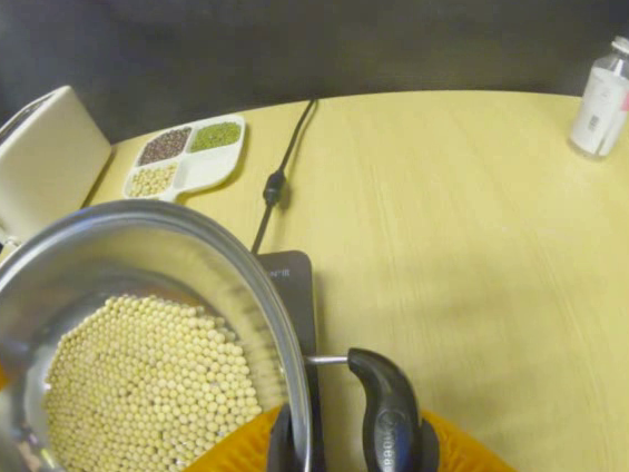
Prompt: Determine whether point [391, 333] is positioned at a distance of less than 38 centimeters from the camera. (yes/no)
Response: yes

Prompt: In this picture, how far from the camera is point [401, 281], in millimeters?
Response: 292 millimeters

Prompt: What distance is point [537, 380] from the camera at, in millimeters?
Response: 213 millimeters

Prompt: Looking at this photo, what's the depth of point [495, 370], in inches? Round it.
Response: 9 inches

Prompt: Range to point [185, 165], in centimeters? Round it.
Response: 42 centimeters

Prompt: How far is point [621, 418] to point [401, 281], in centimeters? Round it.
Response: 24 centimeters

